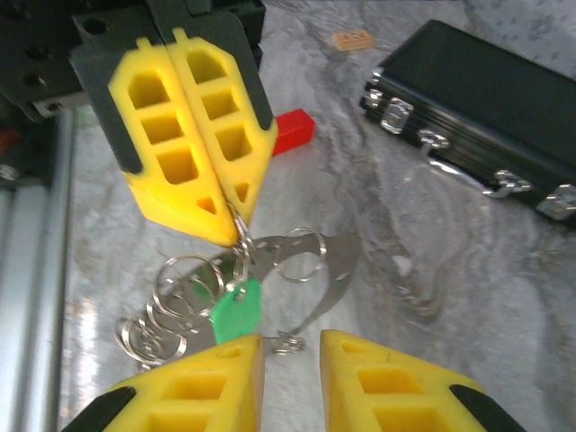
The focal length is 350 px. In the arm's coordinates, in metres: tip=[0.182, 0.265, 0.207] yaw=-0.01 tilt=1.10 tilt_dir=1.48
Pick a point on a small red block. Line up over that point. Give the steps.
Small red block: at (297, 125)
Spot straight below the gripper: (251, 431)
Offset right in the image ~ 0.032 m
Offset up in the image ~ 0.284 m
Image right, in the arm's axes = (cos(yaw), sin(yaw)) = (cos(-0.01), sin(-0.01)) = (1.000, -0.010)
Image up, in the arm's axes = (-sin(yaw), cos(yaw)) = (0.010, 1.000)
Move = offset right * image right + offset up * image up = 0.032 * (1.000, -0.010) + 0.284 * (0.010, 1.000) = (0.035, 0.284) m
Goal = tip + move = (0.182, 0.265) + (0.035, 0.284) = (0.217, 0.549) m
Distance to move = sqrt(0.035**2 + 0.284**2) = 0.286 m
Lined up before moving (within 0.02 m)? 0.286 >= 0.02, so no
